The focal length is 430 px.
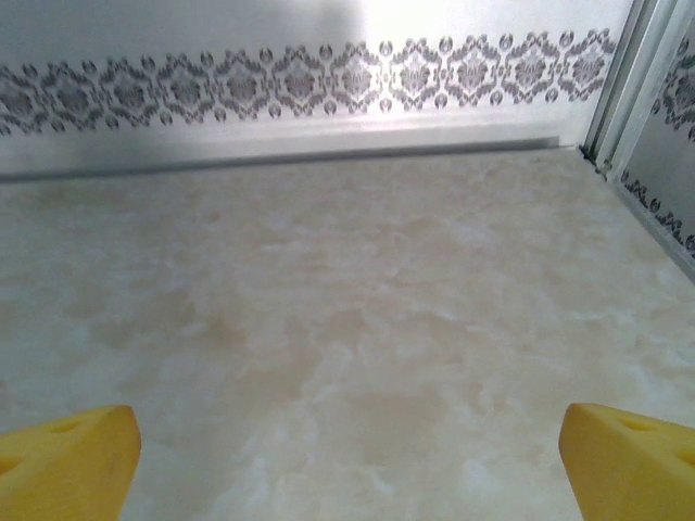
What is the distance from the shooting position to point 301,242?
0.36m

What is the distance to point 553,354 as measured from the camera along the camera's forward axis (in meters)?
0.27

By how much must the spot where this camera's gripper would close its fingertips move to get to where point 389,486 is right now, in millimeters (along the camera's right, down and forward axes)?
(20, 77, 122)

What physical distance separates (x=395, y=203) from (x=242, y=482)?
264 millimetres

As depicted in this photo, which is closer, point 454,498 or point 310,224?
point 454,498

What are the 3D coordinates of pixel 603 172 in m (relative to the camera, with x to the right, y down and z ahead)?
(0.287, -0.104, 0.475)

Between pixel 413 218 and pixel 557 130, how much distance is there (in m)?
0.24

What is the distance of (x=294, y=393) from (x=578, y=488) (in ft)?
0.62

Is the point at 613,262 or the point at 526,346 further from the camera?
the point at 613,262

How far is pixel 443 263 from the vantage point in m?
0.33

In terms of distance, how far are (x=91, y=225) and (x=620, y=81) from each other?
0.54m

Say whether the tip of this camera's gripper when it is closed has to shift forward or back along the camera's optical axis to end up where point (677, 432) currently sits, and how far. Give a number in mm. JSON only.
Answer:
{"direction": "back", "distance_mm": 18}

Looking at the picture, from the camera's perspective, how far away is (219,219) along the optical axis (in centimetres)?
39.0

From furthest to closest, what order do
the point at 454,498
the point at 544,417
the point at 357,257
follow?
the point at 357,257
the point at 544,417
the point at 454,498

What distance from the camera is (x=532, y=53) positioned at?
1.410ft

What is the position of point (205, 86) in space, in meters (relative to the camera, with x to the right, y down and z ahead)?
(-0.147, -0.186, 0.441)

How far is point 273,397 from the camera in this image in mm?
255

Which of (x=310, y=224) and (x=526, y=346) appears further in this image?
(x=310, y=224)

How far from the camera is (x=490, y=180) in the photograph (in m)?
0.42

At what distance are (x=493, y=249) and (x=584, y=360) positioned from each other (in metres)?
0.11

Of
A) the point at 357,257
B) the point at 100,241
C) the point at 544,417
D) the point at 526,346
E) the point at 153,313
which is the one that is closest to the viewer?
the point at 544,417

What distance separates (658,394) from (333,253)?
0.766 ft

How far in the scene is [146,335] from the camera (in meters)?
0.29

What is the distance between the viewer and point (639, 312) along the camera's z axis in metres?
0.29

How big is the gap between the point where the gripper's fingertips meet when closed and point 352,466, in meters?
0.15

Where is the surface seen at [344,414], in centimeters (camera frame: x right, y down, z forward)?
(-0.2, 8.6, 24.6)

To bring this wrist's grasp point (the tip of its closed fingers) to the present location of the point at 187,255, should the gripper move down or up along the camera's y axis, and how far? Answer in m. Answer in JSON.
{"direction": "up", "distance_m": 0.043}
